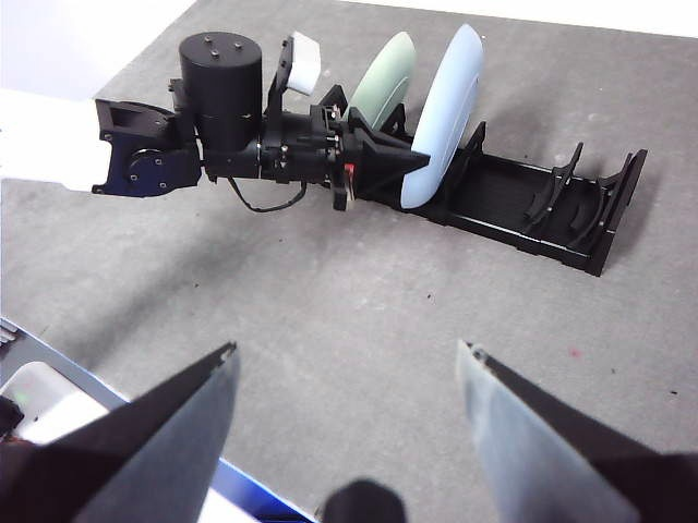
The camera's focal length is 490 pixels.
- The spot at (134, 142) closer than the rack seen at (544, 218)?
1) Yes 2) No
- 1
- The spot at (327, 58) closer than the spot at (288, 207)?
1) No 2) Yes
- 1
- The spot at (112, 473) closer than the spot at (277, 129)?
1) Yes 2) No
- 1
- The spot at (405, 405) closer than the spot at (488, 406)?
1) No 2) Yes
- 1
